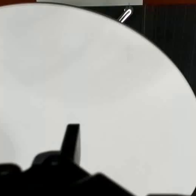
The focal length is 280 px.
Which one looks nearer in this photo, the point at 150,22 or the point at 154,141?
the point at 154,141

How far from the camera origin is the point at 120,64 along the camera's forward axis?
47.1cm

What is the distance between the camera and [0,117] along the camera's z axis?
534 mm

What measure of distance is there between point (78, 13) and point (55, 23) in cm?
3.9

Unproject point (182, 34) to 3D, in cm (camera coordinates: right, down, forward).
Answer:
(39.1, -29.3, 127.3)

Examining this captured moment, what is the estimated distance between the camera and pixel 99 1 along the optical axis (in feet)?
4.09

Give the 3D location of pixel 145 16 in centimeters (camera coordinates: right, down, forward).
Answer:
(21.4, -36.7, 125.2)

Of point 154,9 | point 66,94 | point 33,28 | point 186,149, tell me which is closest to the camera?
point 33,28

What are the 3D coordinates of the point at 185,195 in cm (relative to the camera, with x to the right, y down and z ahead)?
(19.0, 21.2, 59.6)

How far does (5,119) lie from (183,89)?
339mm

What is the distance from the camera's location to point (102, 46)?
1.501 ft

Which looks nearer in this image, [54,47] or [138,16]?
[54,47]

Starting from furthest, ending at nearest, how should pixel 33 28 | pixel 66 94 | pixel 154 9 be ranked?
1. pixel 154 9
2. pixel 66 94
3. pixel 33 28

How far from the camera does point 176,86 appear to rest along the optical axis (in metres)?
0.49

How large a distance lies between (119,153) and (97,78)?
0.561 ft

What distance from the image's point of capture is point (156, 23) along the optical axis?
49.68 inches

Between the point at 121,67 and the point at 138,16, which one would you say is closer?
the point at 121,67

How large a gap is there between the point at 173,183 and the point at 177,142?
0.11 m

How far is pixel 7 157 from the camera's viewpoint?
58.4 cm

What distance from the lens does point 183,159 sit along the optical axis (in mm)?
556

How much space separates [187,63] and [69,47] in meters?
0.99

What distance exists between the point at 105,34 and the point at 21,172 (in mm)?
366

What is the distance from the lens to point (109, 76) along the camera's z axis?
48.1cm
